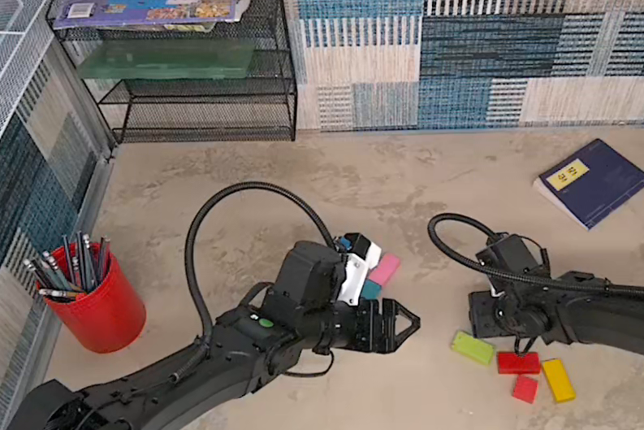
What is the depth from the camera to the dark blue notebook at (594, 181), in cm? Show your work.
Opposite edges: (571, 153), (616, 209)
Real size ≈ 13.3 cm
Apparent size = sqrt((616 - 571)^2 + (209 - 153)^2) = 72 px
Focal length ≈ 620 px
Distance from the camera = focal length * real size / apparent size = 620 * 13.3 / 72 = 114.5 cm
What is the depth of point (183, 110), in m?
1.21
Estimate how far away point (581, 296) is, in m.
0.67
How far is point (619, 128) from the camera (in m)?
1.27
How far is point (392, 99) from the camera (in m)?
1.22
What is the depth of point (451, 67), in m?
1.17
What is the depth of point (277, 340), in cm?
63.6
